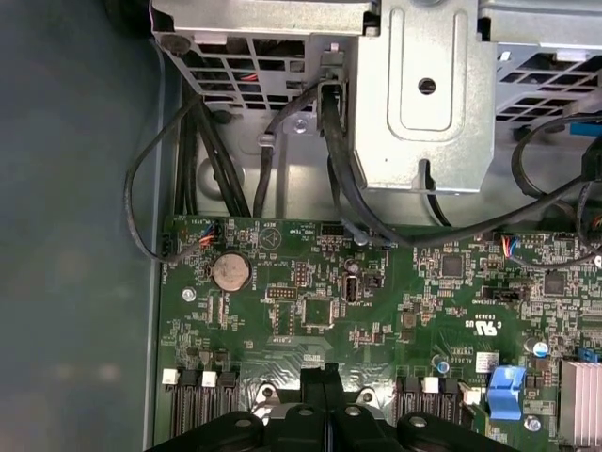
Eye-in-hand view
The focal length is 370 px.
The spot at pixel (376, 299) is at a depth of 20.8 centimetres.
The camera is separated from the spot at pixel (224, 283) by 20.2 centimetres.
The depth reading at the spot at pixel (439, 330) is 20.7 centimetres.
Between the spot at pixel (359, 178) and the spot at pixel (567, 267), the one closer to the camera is the spot at pixel (359, 178).
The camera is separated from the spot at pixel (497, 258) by 20.8 centimetres.
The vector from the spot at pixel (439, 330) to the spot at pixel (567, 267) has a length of 8.0 centimetres.
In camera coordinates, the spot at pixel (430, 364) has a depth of 20.7 centimetres.
